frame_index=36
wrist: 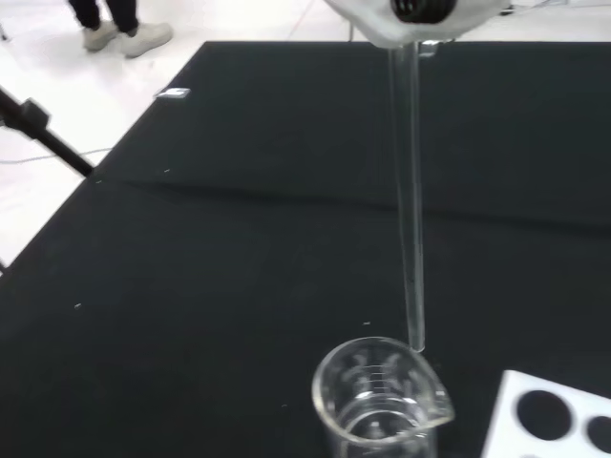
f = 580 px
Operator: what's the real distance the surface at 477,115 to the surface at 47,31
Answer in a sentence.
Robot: That's roughly 3.10 metres.
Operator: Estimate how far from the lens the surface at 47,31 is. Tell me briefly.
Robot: Estimated at 3.16 metres.
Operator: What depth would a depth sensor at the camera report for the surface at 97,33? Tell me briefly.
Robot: 3.00 metres from the camera.
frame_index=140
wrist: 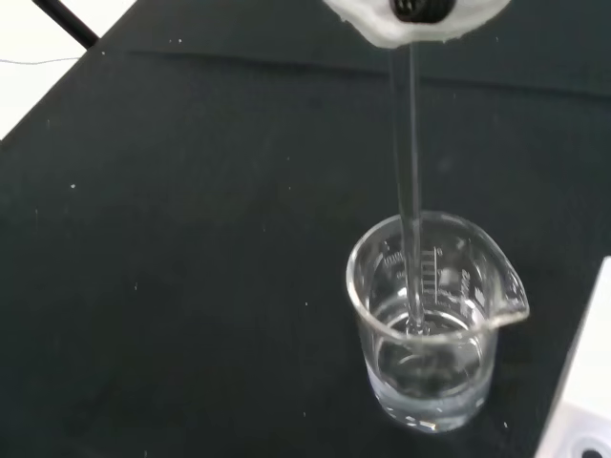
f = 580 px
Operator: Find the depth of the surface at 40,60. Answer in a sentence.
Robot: It's 1.90 metres away.
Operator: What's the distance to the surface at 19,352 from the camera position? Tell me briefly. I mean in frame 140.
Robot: About 0.38 metres from the camera.
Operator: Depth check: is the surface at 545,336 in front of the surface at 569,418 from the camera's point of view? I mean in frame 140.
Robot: no
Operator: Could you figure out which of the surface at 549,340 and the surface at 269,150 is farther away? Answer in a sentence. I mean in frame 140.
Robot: The surface at 269,150 is further away.
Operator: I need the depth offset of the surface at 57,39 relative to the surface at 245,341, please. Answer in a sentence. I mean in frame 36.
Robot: The gap is 2.56 metres.
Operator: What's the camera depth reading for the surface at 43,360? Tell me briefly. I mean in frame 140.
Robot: 0.37 metres.
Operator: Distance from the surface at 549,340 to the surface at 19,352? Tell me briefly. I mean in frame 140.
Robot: About 0.32 metres apart.
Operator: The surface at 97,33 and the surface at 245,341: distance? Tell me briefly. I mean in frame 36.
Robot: roughly 2.92 metres
